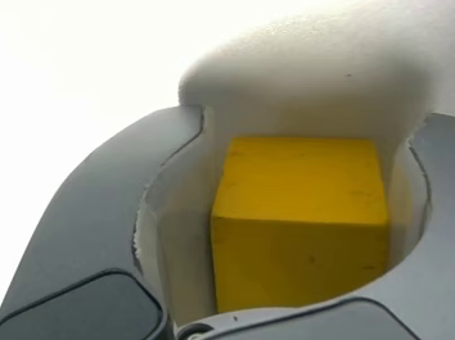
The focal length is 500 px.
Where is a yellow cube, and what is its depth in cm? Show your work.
Pixel: (300, 222)
Opposite edges: (211, 226), (387, 213)
Size in the image = sqrt((387 - 211)^2 + (226 - 213)^2) = 176 px
Physical size: about 3.7 cm
Distance = focal length * physical size / size in the image = 500 * 3.7 / 176 = 10.5 cm
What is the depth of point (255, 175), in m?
0.120
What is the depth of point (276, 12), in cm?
12.0
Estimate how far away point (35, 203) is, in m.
0.166
